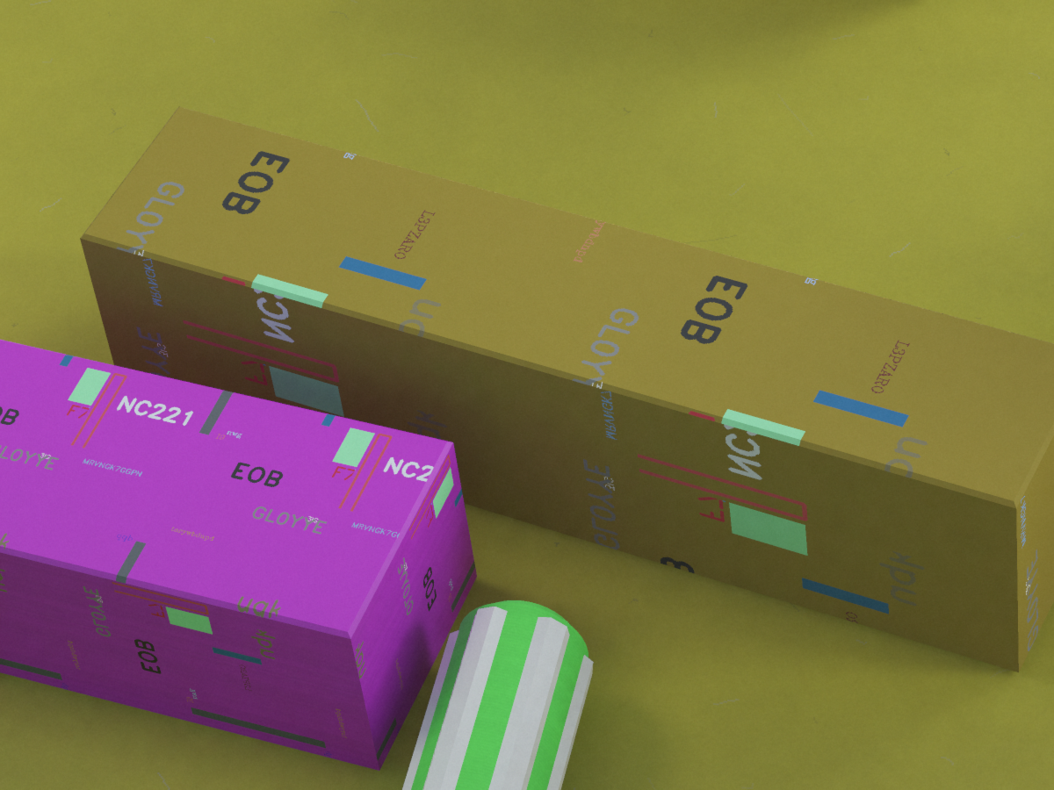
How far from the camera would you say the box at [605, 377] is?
27.1 in

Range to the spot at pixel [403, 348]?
27.8 in

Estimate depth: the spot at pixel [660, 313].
27.5 in

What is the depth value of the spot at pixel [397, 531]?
26.7 in

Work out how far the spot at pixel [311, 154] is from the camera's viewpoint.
29.0 in

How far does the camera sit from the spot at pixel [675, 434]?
27.1 in

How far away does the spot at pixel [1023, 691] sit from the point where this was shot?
27.2 in

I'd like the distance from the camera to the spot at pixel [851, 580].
27.4 in

